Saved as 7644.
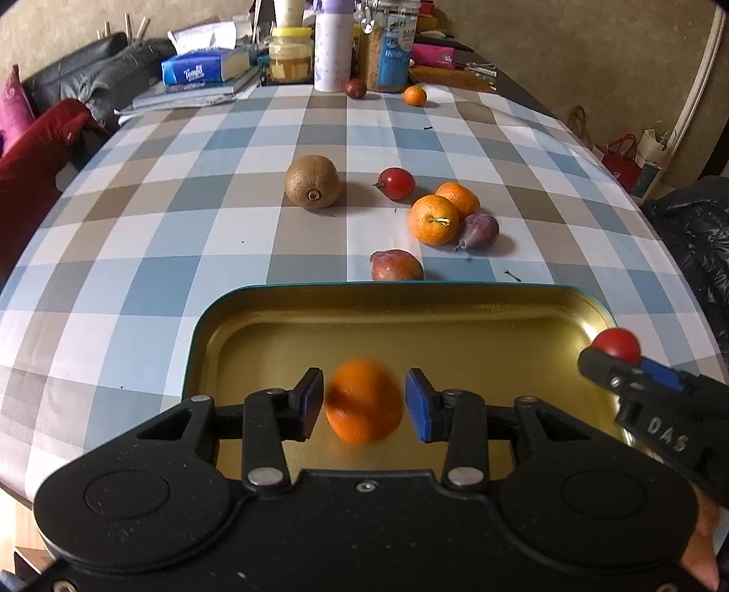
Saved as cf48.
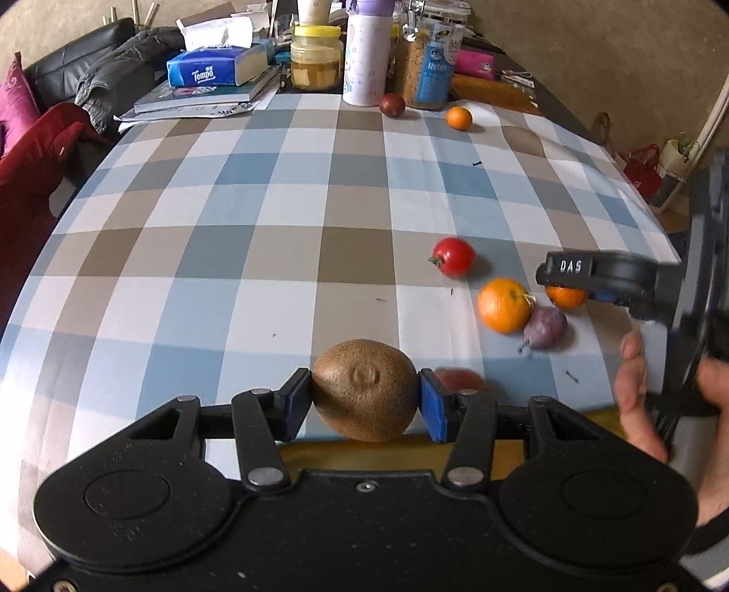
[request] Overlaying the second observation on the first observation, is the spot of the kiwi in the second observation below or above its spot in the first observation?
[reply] below
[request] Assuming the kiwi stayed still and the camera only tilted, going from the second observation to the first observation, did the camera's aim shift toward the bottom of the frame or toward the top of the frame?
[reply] toward the bottom of the frame
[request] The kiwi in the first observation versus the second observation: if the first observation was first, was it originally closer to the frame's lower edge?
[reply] no
